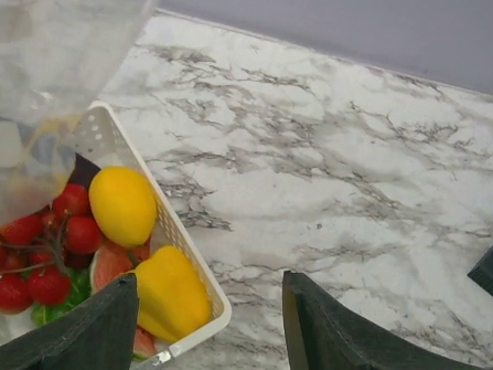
Is it the white basket seen at (104, 144) or the yellow bell pepper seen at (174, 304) that is farther from the gripper's fingertips? Format: JSON

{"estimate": "white basket"}

To avoid the round yellow fruit seen at (122, 201), does the gripper go right or left? Format: JSON

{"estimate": "right"}

Using the round yellow fruit seen at (122, 201) as the anchor, which vertical direction in the image is the white basket seen at (104, 144)? Answer up or down. Format: JSON

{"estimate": "up"}

